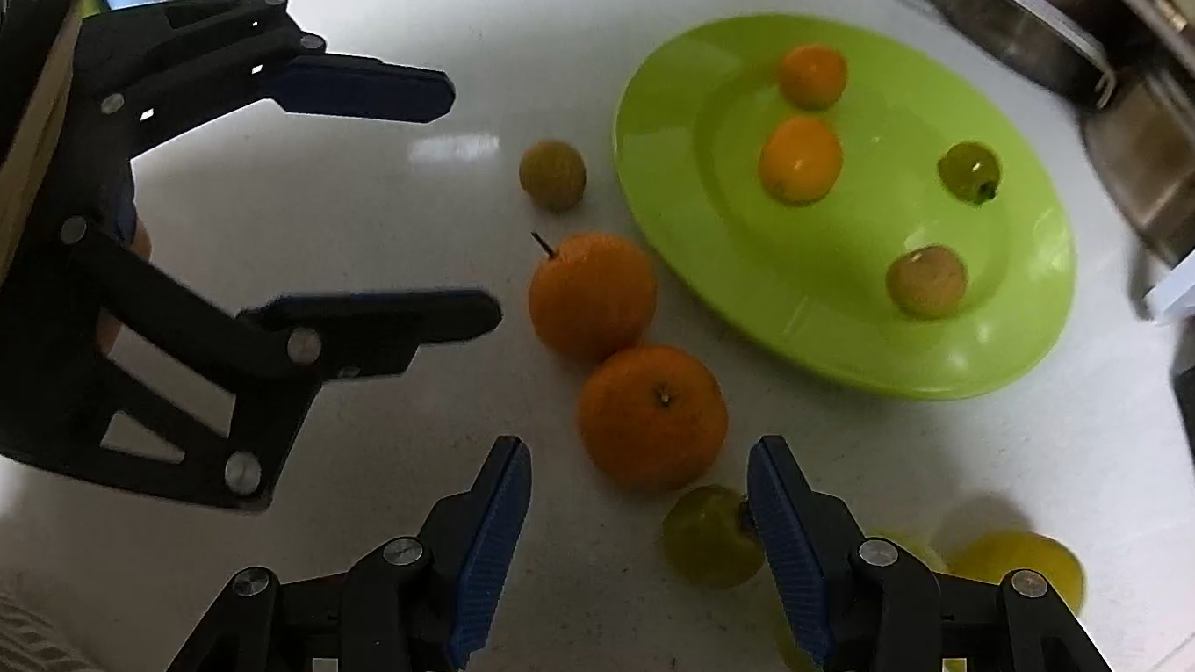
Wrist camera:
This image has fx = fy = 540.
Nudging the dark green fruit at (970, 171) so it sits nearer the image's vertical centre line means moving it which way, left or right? Left.
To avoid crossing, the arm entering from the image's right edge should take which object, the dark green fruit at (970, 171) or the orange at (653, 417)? The dark green fruit.
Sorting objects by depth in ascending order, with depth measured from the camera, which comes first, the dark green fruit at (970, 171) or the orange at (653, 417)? The orange.
